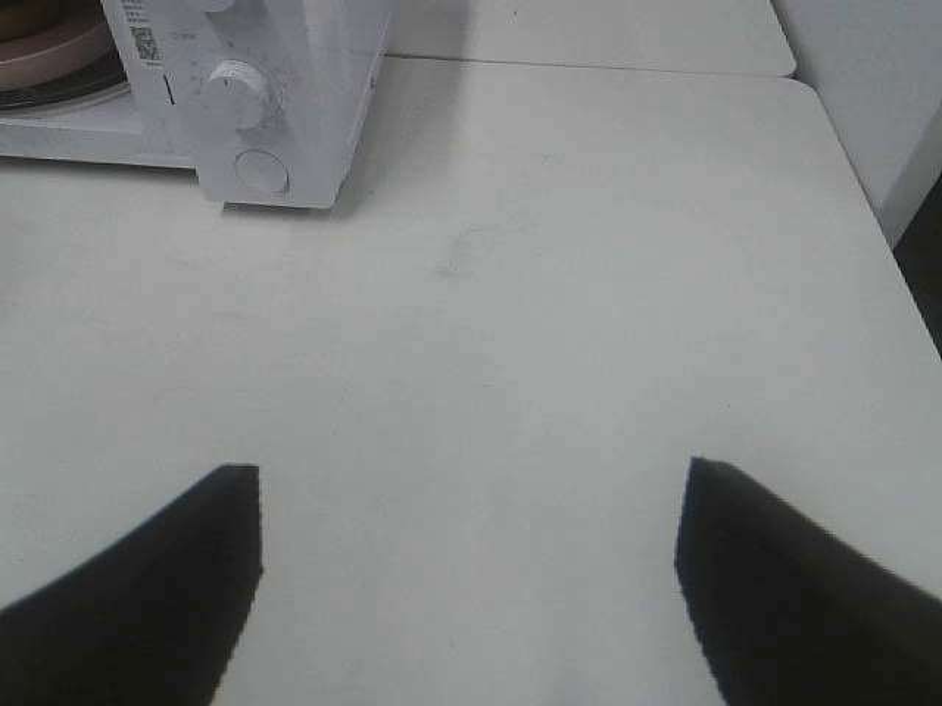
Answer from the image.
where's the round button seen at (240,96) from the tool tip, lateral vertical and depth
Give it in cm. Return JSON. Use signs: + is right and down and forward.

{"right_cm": -13.0, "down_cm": -4.2, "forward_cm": 36.1}

